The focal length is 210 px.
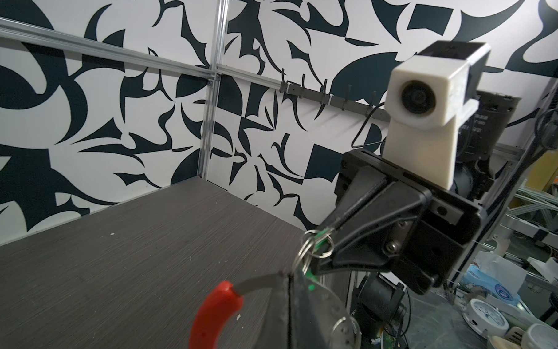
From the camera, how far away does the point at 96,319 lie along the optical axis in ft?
1.288

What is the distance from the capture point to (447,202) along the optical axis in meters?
0.135

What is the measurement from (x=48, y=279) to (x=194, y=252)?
10.31 inches

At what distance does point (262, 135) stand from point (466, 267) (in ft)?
2.607

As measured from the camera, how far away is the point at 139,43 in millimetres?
586

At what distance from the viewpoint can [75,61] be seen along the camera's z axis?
1.611ft

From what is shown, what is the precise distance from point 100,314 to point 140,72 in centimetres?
57.0

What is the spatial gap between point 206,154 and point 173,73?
1.132 feet

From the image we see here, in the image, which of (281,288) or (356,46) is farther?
(356,46)

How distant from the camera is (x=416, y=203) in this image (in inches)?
4.94

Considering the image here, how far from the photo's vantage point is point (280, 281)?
84 millimetres

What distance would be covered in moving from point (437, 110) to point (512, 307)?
0.791 meters

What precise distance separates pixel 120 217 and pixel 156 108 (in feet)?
1.103

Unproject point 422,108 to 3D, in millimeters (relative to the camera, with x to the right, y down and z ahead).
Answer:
(82, -35, 113)

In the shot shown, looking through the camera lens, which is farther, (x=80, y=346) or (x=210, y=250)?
(x=210, y=250)

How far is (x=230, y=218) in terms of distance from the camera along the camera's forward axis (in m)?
0.736

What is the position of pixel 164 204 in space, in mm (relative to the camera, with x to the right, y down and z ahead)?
(-386, 93, 721)

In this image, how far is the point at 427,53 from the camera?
111 mm

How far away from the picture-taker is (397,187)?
0.442ft

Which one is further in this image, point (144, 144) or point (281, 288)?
point (144, 144)

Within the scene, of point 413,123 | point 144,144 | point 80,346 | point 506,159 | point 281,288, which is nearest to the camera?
point 281,288

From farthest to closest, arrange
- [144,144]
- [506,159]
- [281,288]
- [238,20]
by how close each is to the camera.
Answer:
[238,20], [144,144], [506,159], [281,288]

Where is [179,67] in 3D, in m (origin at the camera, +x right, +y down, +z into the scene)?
(-0.331, -0.335, 0.689)
